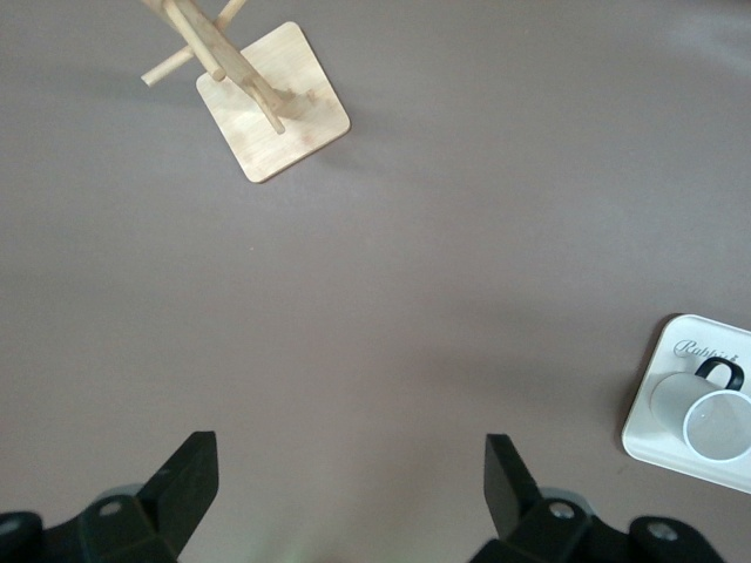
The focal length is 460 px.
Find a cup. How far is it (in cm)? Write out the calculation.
Location: (708, 415)
Endpoints: (700, 366), (700, 456)
Size in pixels = 456 - 366 = 90 px
Actual size ≈ 12.2 cm
Distance from the camera = focal length · actual size / size in pixels = 460 · 12.2 / 90 = 62.4 cm
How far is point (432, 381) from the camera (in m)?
0.659
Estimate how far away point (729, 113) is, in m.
0.593
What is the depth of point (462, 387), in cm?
65.8
